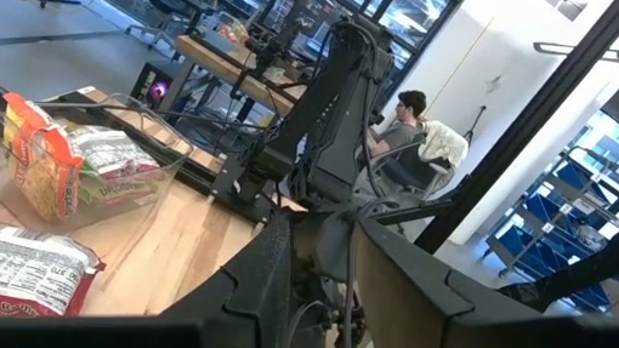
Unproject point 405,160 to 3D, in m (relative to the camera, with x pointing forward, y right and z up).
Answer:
(3.588, 0.864, 0.121)

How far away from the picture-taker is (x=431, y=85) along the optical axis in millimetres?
4465

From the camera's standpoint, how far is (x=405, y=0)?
4.25m

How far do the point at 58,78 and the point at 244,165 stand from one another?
7.919ft

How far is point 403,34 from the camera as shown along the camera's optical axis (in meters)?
4.34

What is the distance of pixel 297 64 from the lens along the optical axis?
2.04 metres

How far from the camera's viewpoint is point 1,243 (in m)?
0.35

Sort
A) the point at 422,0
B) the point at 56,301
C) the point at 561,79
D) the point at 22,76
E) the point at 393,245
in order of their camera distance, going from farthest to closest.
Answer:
the point at 422,0 > the point at 22,76 > the point at 561,79 > the point at 56,301 > the point at 393,245

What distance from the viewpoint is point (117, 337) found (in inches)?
1.34

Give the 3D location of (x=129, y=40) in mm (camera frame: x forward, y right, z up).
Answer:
(4068, -1925, 1425)

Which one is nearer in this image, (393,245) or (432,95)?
(393,245)

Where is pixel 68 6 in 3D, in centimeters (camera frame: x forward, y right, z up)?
(382.7, -245.2, 170.4)

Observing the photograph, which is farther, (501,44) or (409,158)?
(501,44)

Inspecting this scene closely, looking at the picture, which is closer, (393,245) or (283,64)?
(393,245)

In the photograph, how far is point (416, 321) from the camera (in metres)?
0.07

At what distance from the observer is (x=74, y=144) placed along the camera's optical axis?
1.411 ft

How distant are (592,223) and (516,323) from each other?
5220mm

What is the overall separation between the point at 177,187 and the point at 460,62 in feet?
14.14

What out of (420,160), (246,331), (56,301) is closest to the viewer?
(246,331)

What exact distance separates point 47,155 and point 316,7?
1905 mm

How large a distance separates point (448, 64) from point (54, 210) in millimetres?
4522

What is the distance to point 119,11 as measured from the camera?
12.691ft

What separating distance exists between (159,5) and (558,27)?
4.09 meters
